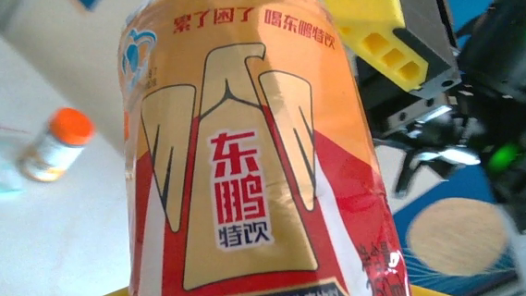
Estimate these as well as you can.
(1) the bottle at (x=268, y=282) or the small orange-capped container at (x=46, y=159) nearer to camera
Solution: The bottle is closer to the camera.
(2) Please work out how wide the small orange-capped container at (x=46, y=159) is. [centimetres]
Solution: It's about 5.4cm across.
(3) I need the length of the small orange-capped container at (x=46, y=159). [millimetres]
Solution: Around 115mm long.
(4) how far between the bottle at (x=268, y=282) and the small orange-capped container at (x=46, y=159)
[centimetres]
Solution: Estimated: 53.5cm.
